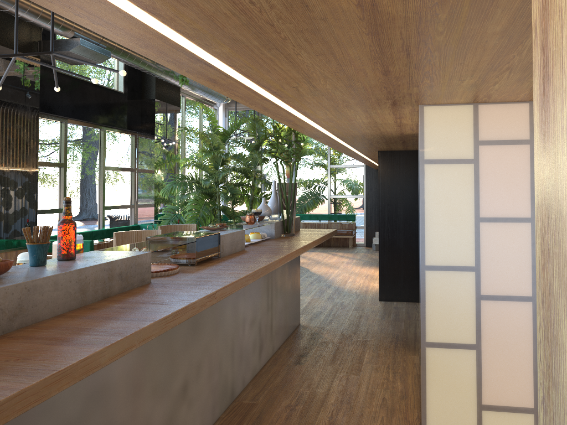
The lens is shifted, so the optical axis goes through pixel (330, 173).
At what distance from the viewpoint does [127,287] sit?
223 centimetres

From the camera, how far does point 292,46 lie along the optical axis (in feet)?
5.89

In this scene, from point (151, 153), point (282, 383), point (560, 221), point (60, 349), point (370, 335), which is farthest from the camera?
point (151, 153)

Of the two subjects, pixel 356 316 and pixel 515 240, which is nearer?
pixel 515 240

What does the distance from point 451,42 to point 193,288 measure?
1.54m

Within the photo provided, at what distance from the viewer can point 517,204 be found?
293cm

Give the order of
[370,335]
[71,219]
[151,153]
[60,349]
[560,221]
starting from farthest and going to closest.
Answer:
[151,153] > [370,335] > [71,219] > [60,349] > [560,221]

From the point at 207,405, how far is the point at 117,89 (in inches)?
287

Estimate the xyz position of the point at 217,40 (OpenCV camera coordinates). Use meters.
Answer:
(-0.39, -0.46, 1.72)

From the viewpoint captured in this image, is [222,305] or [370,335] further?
[370,335]

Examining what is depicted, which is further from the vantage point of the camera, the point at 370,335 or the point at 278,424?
the point at 370,335

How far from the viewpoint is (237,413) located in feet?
10.9

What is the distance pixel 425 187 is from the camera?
9.93 feet

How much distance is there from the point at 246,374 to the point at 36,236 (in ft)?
7.38

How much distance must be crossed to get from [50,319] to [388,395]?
2569 mm

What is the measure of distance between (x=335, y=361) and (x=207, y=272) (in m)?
2.07

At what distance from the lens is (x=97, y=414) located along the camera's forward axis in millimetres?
2013

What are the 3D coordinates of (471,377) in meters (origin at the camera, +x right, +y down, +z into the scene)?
(0.85, 1.22, 2.94)

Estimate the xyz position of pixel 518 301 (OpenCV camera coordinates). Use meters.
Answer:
(1.12, 0.76, 2.91)

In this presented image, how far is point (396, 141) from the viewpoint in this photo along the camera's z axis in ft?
17.6

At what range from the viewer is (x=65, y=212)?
7.03 ft

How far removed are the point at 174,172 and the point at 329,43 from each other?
9.13 metres

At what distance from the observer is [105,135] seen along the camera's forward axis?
8611 mm
